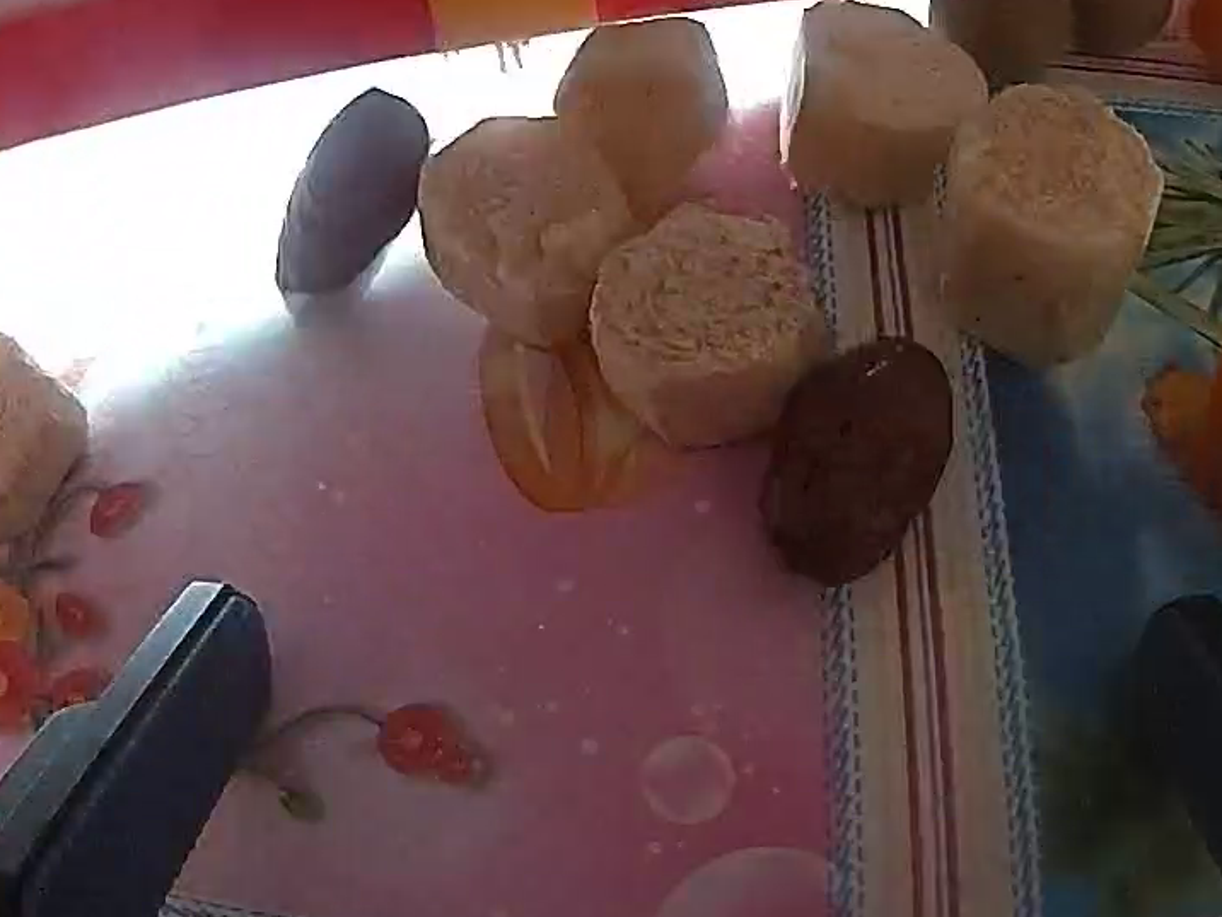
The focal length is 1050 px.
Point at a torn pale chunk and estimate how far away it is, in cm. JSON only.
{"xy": [1052, 190], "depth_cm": 11.9}
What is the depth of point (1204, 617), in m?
0.10
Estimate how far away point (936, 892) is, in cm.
9.7
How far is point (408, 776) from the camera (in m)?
0.10
